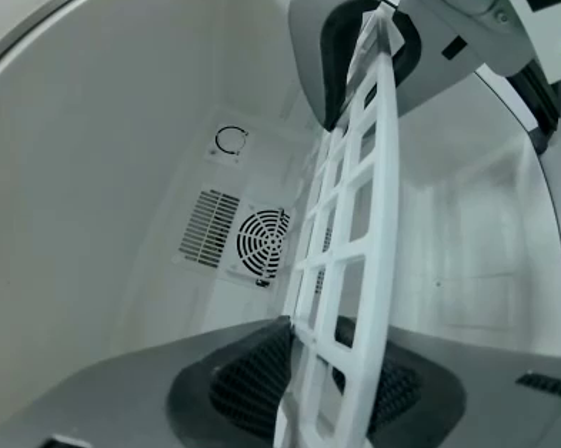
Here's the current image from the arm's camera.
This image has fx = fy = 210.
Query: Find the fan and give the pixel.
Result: (264, 246)
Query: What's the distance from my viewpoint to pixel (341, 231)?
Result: Around 9.8 cm.
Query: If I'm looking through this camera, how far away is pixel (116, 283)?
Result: Around 18.1 cm.
